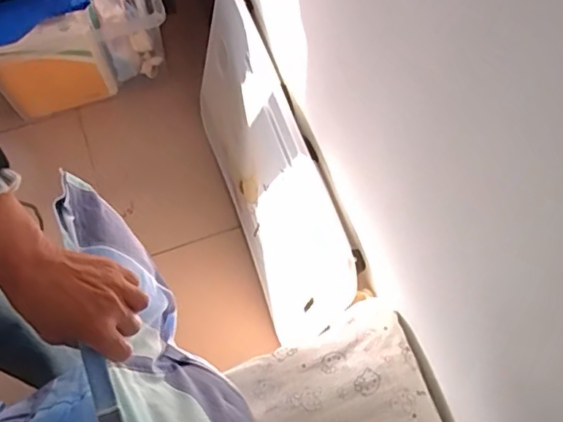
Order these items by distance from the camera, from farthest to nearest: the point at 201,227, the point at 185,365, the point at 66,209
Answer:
the point at 201,227 > the point at 185,365 > the point at 66,209

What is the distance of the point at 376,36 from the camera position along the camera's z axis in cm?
58.3

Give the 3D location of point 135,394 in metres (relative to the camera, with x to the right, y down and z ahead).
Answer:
(-0.125, 0.158, 0.483)

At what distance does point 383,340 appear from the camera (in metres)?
0.650

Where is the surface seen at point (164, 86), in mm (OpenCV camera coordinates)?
(-263, -280, 1268)

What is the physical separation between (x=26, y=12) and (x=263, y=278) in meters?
0.621

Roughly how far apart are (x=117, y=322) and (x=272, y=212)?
0.545 m

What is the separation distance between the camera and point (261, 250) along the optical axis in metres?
1.059

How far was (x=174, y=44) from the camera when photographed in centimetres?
129.6

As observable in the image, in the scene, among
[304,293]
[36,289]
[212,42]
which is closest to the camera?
[36,289]

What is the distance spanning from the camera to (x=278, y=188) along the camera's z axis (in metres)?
0.913

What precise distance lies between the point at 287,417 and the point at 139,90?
89.8 centimetres

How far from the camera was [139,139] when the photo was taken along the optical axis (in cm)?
122.7

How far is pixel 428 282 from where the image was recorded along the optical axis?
0.676m

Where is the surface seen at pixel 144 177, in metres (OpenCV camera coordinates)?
(-0.292, -0.073, 1.204)

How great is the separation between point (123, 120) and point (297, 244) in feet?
1.853

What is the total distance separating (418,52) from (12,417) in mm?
611

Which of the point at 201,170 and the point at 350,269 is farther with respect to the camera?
the point at 201,170

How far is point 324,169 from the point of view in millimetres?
795

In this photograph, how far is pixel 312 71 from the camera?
0.736m

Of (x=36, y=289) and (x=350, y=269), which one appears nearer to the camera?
(x=36, y=289)

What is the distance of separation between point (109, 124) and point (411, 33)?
861 mm
